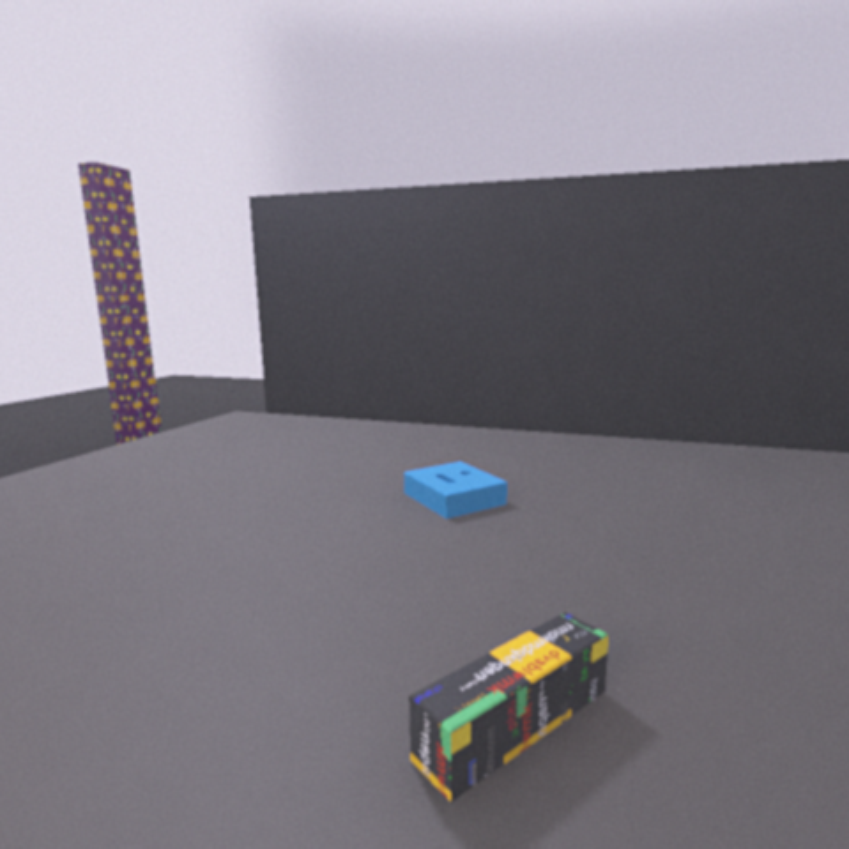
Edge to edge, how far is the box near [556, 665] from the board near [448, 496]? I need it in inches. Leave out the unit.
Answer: 6.4
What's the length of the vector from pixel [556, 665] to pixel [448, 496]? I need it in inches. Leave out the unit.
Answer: 7.7
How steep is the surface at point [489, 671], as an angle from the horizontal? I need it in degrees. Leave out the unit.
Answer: 0
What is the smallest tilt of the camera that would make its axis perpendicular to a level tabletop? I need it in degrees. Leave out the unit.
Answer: 77
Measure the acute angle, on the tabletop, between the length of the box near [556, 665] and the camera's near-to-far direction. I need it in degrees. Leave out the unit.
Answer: 54
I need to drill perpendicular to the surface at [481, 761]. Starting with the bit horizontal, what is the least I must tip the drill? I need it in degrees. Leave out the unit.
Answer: 0
